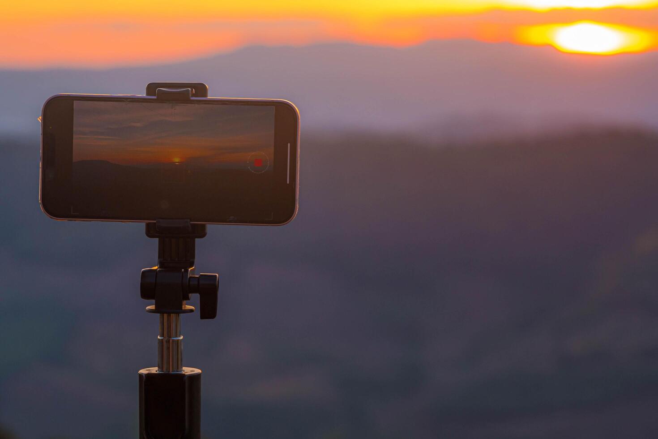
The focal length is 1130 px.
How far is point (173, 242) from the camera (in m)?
0.68
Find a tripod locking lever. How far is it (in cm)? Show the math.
Position in the image: (205, 293)
Edge pixels: (201, 273), (211, 318)
Size in the image = √((211 - 201)² + (318 - 273)²) = 46 px
Real size ≈ 2.7 cm
Depth = focal length × real size / size in the image = 1130 × 2.7 / 46 = 66.3 cm
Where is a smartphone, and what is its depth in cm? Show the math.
Position in the image: (169, 159)
Edge pixels: (40, 155), (297, 163)
Size in the image = √((297 - 40)² + (163 - 155)²) = 257 px
Real size ≈ 15.1 cm
Depth = focal length × real size / size in the image = 1130 × 15.1 / 257 = 66.4 cm
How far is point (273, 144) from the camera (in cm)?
66.9
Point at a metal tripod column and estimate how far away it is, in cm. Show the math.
Position in the image: (169, 344)
Edge pixels: (169, 314), (170, 372)
Size in the image = √((170 - 169)² + (372 - 314)²) = 58 px
Real size ≈ 3.6 cm
Depth = focal length × real size / size in the image = 1130 × 3.6 / 58 = 70.1 cm
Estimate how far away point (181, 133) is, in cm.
66.5
